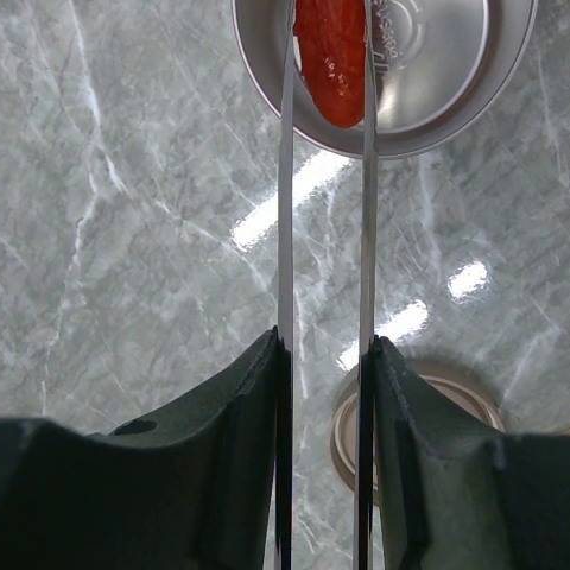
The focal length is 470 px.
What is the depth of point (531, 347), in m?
0.287
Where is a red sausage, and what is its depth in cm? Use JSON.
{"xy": [330, 26], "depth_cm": 17.6}
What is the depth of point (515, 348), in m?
0.289
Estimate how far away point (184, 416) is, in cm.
8.1
